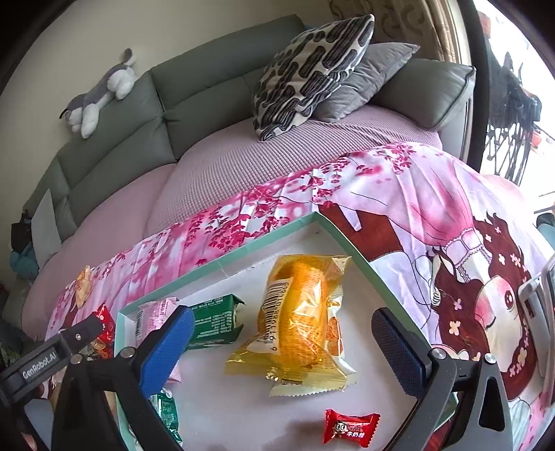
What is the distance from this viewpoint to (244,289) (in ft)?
0.72

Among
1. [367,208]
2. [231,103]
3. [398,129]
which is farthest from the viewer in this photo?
[231,103]

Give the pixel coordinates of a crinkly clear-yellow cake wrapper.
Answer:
(295, 323)

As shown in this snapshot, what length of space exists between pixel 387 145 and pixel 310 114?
0.21m

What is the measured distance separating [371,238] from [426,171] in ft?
0.55

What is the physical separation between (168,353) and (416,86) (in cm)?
65.5

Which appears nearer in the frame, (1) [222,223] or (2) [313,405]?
(2) [313,405]

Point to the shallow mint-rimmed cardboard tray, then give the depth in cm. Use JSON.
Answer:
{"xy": [222, 258], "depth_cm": 22.5}

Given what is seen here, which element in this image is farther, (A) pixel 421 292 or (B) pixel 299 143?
(B) pixel 299 143

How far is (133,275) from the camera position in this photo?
0.972ft

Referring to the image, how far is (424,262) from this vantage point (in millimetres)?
177

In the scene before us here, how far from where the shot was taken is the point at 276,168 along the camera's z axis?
377 millimetres

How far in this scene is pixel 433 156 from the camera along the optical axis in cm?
27.7

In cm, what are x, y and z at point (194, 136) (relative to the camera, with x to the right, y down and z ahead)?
(-36.1, -45.2, 75.5)

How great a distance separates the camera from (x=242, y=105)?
706 millimetres

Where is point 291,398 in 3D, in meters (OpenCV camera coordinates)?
(0.008, 0.121, 0.136)

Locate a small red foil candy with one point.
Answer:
(349, 427)

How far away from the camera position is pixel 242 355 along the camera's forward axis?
4.62 inches

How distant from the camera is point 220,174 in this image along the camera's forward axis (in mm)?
421

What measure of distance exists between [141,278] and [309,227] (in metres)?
0.27
